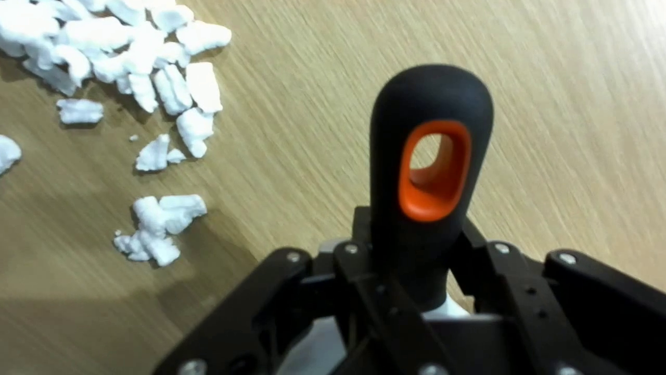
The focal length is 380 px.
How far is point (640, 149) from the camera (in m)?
0.295
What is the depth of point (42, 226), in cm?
28.8
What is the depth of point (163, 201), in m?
0.280
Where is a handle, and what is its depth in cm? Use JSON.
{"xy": [433, 100], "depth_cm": 9.6}
